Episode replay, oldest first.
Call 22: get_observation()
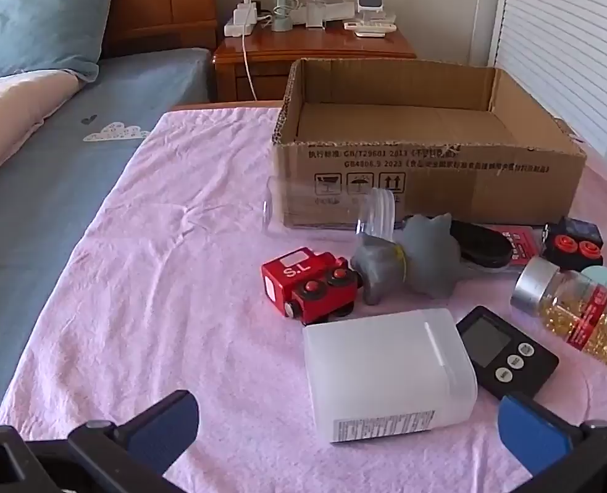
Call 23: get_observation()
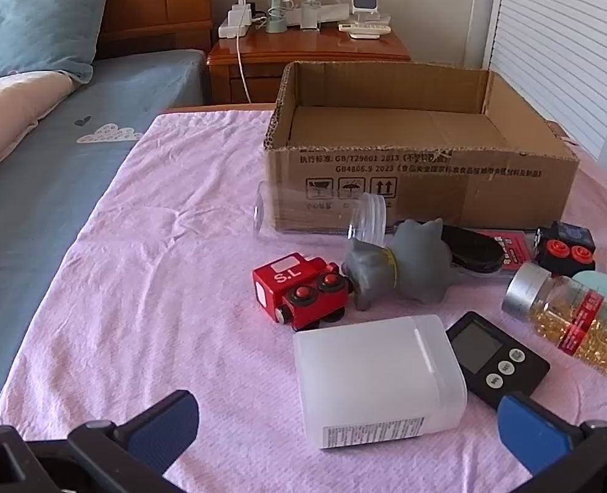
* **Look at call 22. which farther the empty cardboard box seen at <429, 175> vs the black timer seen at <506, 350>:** the empty cardboard box
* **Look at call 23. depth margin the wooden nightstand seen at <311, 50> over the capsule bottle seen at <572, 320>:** 30.2 in
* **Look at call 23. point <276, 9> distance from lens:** 44.5 in
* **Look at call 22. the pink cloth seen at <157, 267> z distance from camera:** 13.9 in
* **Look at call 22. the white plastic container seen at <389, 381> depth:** 8.5 in
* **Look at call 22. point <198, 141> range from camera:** 20.2 in
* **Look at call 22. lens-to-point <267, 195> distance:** 16.6 in
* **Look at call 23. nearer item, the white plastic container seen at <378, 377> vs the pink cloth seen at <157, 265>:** the white plastic container
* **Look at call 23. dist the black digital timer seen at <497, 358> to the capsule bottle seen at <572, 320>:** 2.1 in
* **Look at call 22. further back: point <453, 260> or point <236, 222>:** point <236, 222>
